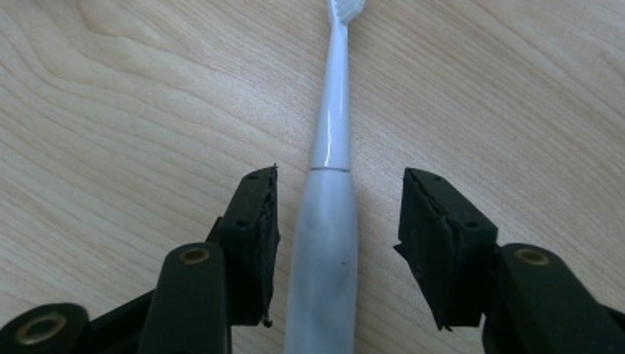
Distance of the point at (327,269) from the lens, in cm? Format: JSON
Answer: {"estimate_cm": 11.7}
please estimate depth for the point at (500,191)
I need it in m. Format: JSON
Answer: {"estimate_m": 0.144}
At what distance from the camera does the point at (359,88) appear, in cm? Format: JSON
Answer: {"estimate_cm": 14.7}
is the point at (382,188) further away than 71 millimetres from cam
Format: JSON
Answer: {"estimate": true}
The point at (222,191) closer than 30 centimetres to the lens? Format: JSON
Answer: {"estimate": true}
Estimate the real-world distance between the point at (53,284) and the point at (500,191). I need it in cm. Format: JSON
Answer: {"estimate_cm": 18.5}
